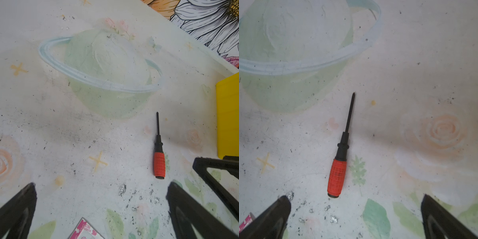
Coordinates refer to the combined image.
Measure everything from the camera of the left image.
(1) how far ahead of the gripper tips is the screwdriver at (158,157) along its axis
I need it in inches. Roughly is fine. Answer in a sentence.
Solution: Only counting the approach direction, the screwdriver at (158,157) is forward of the fingertip plane by 5 inches.
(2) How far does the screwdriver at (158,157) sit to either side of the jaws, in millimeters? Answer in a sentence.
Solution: The side-to-side move that centers the gripper on the screwdriver at (158,157) is 105 millimeters to the right.
